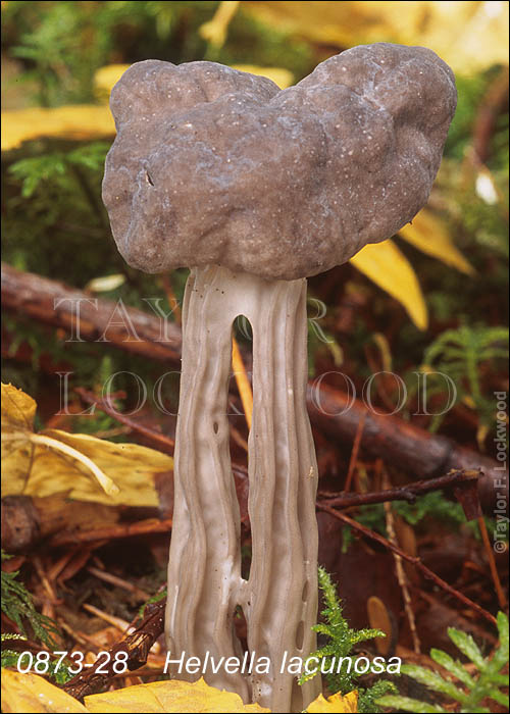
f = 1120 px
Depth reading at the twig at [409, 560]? 0.157 meters
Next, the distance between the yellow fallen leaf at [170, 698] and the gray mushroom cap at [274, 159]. 0.064 meters
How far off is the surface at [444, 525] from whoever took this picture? 0.194 meters
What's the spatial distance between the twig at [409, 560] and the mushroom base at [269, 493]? 0.026 meters
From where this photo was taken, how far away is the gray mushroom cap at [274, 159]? 0.129 meters
